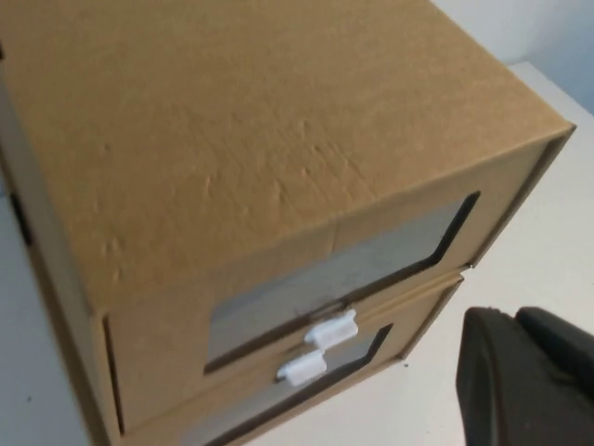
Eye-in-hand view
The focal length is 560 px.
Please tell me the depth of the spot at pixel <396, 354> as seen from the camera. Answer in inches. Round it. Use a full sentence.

The spot at pixel <396, 354> lies at roughly 19 in from the camera.

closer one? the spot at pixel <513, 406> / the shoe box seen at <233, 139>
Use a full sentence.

In the comparison between the spot at pixel <513, 406> and the shoe box seen at <233, 139>, the closer to the camera is the spot at pixel <513, 406>.

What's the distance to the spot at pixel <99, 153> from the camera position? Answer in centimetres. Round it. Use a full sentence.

The camera is separated from the spot at pixel <99, 153> by 22 cm.

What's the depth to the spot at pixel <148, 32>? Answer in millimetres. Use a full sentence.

Relative to the camera, the spot at pixel <148, 32> sits at a depth of 266 mm.

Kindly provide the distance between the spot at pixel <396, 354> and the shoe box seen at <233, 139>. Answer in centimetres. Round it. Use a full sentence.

Measured in 3D, the distance from the spot at pixel <396, 354> to the shoe box seen at <233, 139> is 32 cm.

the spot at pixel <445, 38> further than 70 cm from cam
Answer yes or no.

no

